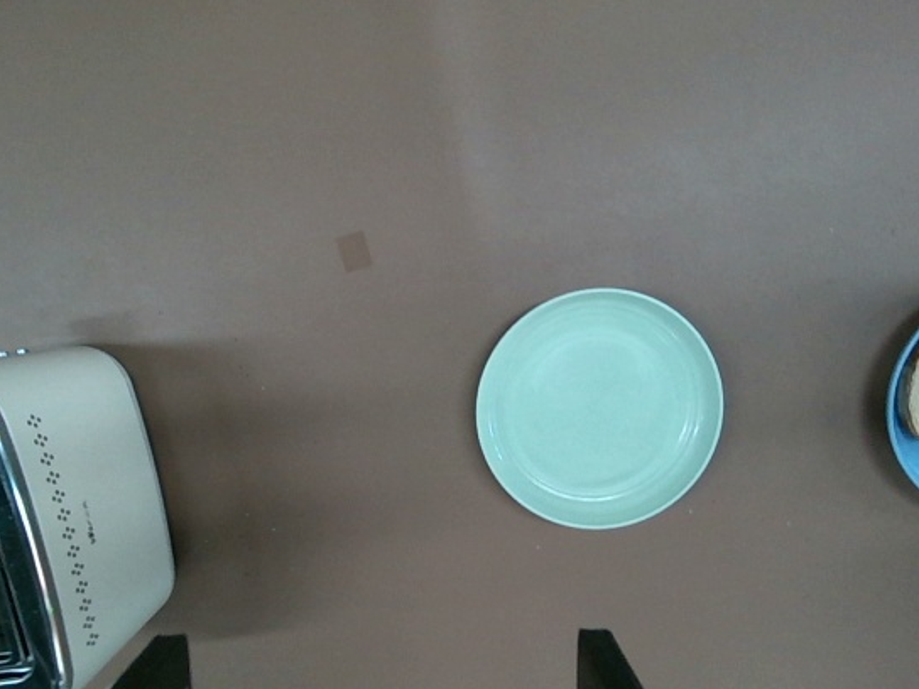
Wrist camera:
Q: how far left or right do the fingers have to go to be in line with the toaster at (27, 553)
[millimetres]
A: 245 millimeters left.
Q: Left of the end effector or right of it, where's the mint-green plate at (598, 396)?
A: Right.
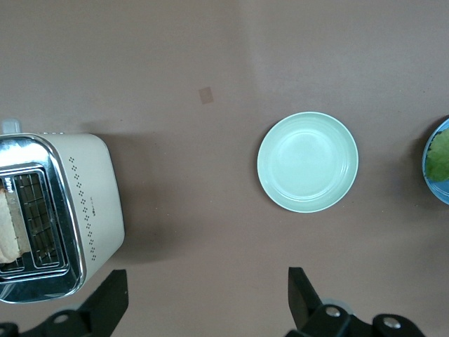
Q: how far left or right do the fingers have to go to be in line with the mint-green plate at (307, 158)
[millimetres]
A: 173 millimeters right.
Q: Left of the end effector or right of it, where's the toaster at (61, 219)?
A: Left.
